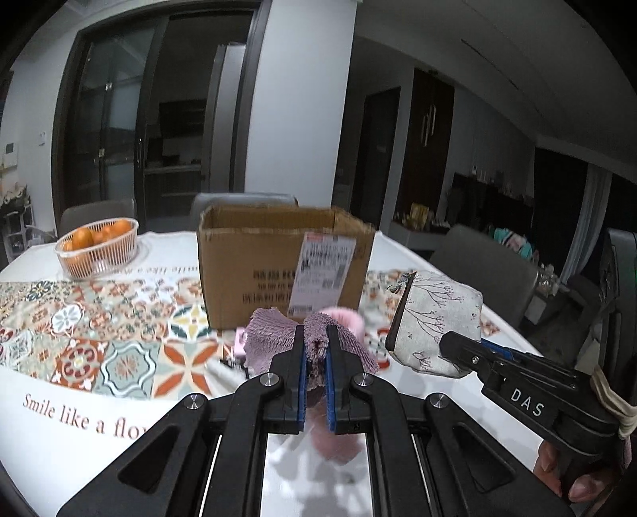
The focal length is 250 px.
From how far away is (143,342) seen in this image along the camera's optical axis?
27.8 cm

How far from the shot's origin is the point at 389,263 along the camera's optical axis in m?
0.641

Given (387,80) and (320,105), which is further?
(387,80)

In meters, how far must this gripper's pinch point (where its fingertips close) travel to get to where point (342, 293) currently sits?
0.232

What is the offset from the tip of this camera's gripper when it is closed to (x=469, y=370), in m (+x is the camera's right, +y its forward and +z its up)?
(0.108, 0.007, -0.035)

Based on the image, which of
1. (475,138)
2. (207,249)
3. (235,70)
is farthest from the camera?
(475,138)

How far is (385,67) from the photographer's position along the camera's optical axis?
2.213 m

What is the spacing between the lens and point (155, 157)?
9.137 ft

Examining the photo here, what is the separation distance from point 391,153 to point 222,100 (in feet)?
6.929

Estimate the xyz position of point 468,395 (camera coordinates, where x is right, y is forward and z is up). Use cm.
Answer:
(21.3, 25.9, -17.4)

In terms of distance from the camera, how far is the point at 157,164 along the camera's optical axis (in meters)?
2.845

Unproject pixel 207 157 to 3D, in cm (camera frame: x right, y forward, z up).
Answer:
(-76.2, 147.7, 80.0)

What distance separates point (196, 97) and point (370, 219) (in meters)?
3.047

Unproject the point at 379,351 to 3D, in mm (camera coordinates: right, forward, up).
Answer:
(93, 336, -118)

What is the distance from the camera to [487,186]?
2.691 metres

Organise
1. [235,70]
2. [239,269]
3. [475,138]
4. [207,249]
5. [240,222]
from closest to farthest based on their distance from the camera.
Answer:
[207,249], [239,269], [240,222], [235,70], [475,138]

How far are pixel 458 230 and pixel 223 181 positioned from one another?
4.697 ft

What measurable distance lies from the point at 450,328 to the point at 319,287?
0.205 meters

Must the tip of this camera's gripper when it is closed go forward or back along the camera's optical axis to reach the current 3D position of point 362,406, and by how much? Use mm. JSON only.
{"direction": "back", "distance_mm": 60}

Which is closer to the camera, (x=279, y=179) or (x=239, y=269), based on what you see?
(x=239, y=269)

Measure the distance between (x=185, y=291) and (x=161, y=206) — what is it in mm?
3235

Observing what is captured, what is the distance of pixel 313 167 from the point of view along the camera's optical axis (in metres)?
1.493

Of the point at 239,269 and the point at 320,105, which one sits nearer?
the point at 239,269

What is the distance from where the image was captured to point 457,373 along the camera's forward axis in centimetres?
14.5

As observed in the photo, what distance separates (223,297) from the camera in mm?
307

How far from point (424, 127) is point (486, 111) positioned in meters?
1.406

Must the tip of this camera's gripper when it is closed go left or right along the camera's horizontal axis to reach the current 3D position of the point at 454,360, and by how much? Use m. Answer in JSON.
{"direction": "right", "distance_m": 0.097}
